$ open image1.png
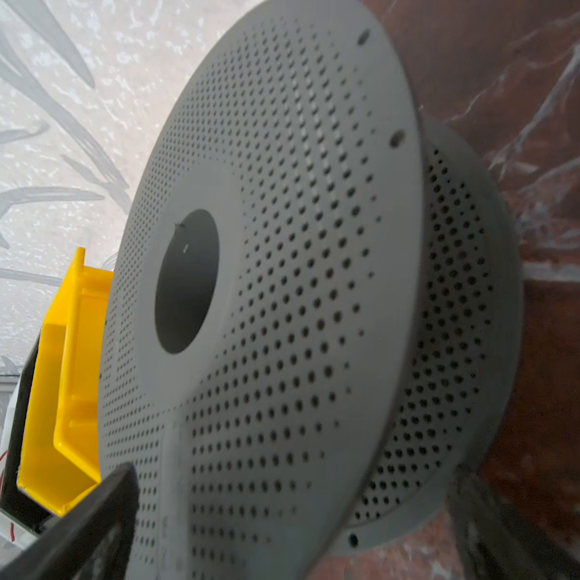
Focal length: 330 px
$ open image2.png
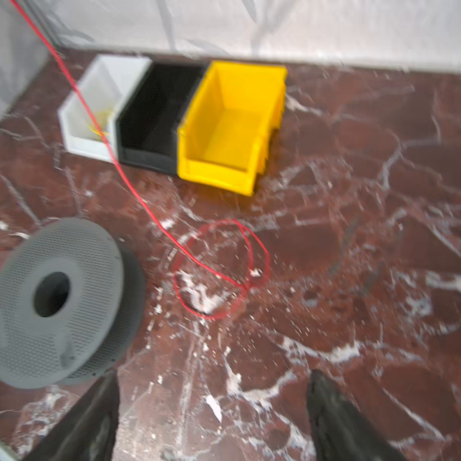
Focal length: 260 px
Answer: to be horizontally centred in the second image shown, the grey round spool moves right.
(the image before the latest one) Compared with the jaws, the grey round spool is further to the right in the image.
